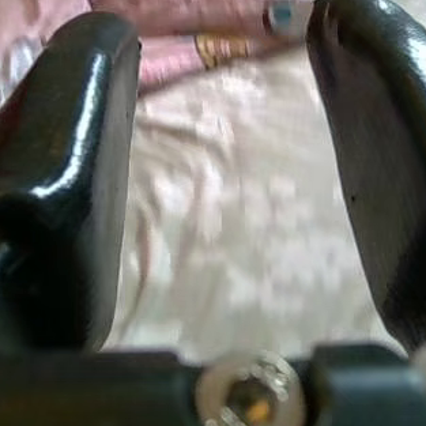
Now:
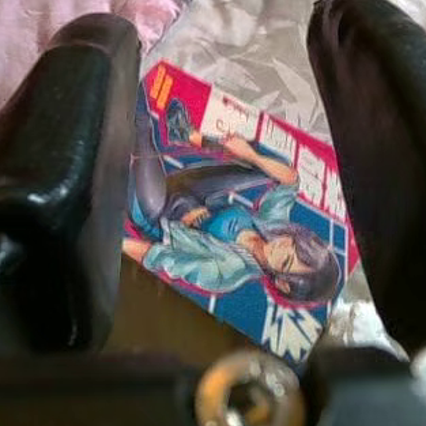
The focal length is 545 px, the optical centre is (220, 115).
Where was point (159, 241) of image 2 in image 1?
out of view
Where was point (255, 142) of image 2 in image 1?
hidden
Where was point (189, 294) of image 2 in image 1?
out of view
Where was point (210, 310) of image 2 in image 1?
out of view
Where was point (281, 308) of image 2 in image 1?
out of view
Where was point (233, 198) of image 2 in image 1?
out of view
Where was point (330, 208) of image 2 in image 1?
hidden
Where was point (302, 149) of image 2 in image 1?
hidden
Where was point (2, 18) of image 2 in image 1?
out of view
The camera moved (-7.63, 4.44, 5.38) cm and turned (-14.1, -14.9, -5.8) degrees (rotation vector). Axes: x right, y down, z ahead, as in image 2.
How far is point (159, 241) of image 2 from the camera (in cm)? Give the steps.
Match in image 1: out of view, so can't triangulate
Depth by eye ≈ 37.2 cm
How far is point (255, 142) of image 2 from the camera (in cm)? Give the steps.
Match in image 1: hidden, so can't triangulate
Depth by eye ≈ 41.7 cm
